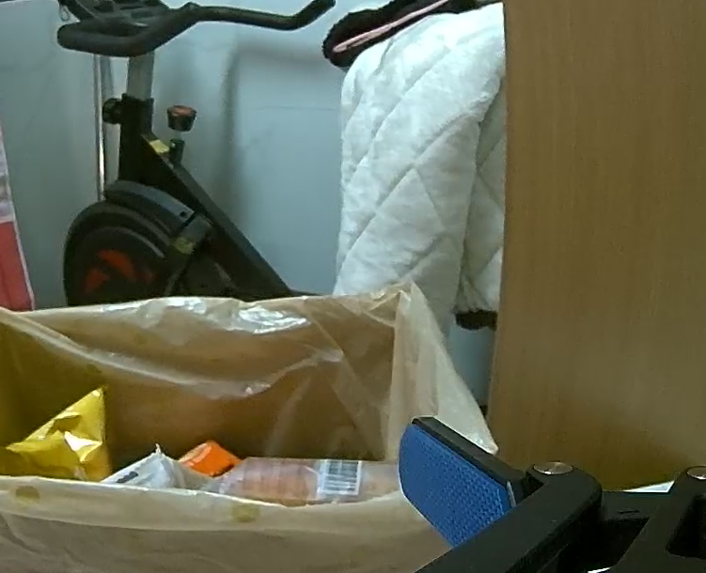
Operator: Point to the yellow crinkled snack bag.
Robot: (64, 441)
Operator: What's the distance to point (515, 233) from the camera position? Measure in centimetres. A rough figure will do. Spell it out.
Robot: Sixty-six centimetres
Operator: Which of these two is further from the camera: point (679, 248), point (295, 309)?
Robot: Point (679, 248)
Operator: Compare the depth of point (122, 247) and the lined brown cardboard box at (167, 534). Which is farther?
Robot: Point (122, 247)
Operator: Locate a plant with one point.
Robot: Not found
